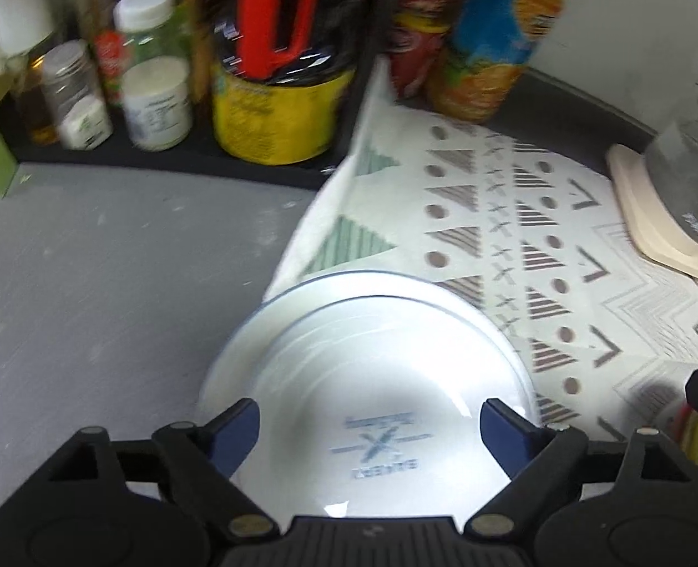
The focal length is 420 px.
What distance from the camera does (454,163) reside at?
0.357m

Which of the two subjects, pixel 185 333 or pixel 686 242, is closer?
pixel 185 333

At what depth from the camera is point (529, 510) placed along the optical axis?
0.061m

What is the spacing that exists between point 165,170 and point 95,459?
27.6cm

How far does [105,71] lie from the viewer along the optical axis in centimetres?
26.1

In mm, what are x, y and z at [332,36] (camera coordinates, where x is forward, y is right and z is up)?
(219, -12, 150)

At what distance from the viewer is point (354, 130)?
258 millimetres

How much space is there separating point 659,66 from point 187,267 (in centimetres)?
54.3

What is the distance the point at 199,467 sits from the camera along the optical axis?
7.8 cm

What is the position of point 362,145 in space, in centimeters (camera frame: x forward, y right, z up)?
(28.7, 0.9, 10.0)

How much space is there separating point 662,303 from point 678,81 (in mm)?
285

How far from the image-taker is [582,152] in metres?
0.402

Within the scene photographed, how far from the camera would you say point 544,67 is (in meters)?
0.388

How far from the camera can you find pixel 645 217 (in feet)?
1.191

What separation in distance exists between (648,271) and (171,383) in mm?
459

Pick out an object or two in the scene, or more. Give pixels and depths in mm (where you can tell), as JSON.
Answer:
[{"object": "white bowl", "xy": [377, 380]}, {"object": "white plate", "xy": [233, 347]}, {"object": "grey counter", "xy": [70, 297], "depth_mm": 252}]

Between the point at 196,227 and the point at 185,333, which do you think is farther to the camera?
the point at 196,227
